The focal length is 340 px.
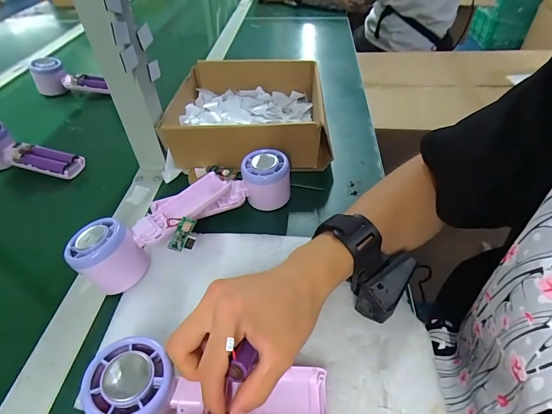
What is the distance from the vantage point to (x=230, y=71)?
0.565 meters

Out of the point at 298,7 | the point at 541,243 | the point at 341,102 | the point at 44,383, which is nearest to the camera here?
the point at 541,243

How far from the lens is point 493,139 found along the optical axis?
25.9 centimetres

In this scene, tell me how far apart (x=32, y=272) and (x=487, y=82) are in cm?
111.3

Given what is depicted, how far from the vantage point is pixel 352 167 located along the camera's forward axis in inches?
18.29

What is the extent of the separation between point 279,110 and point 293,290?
0.377 meters

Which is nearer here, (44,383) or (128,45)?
(44,383)

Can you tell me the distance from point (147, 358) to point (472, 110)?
87.7cm

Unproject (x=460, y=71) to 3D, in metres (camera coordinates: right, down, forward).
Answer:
(0.450, -0.331, 0.822)

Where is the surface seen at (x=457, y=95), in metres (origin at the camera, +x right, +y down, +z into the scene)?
(0.435, -0.266, 0.803)

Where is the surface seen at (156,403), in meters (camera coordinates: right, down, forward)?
(-0.076, 0.126, 0.215)

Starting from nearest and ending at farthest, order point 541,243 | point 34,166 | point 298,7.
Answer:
point 541,243, point 34,166, point 298,7

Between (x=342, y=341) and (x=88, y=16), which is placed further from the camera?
(x=88, y=16)

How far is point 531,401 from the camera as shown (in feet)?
0.632

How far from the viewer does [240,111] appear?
0.528 meters

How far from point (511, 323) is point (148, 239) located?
302 millimetres

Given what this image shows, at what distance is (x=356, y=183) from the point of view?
17.34 inches

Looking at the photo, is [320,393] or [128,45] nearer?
[320,393]

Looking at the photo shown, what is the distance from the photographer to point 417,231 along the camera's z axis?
33.1 cm

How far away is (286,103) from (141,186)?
0.274 m

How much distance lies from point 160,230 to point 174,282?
5.4 cm

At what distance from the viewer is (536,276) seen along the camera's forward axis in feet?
0.659

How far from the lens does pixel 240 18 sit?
99.2 centimetres
